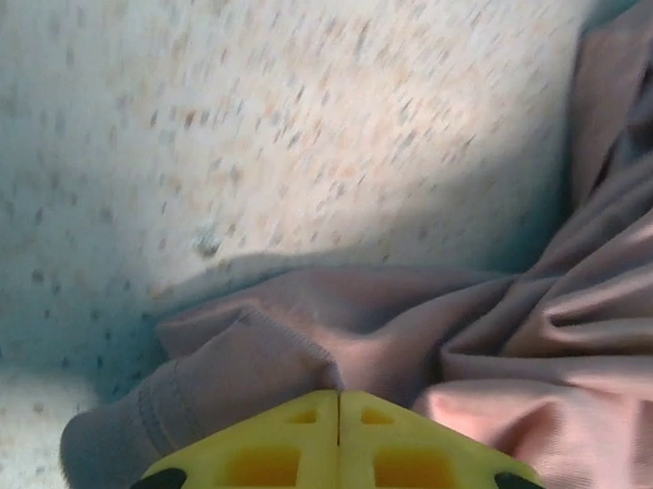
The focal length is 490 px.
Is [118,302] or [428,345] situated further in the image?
[428,345]

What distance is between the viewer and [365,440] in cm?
7.2

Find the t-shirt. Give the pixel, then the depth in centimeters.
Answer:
(610, 353), 14.2 centimeters

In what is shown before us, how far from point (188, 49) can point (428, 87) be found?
89 millimetres

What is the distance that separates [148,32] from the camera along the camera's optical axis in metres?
0.120

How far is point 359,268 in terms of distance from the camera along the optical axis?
0.160 metres

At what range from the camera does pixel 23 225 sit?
0.354ft

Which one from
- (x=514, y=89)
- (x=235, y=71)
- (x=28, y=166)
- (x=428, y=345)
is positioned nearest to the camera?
(x=28, y=166)

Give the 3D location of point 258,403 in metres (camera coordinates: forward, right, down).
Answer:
(0.100, -0.014, 0.032)

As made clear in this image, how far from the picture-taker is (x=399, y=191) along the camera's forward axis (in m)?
0.171

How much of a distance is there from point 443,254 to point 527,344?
1.87 inches

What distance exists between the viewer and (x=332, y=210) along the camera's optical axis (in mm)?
155

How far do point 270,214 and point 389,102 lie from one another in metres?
0.059

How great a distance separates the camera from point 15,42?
0.105 m

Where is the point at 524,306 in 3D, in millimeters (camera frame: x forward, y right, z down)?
(163, 66, 21)

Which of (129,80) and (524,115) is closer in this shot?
(129,80)

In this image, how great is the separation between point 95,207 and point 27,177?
1.5 centimetres

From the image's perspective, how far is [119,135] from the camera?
118mm

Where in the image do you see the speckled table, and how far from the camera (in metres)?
[181, 125], 0.126 metres
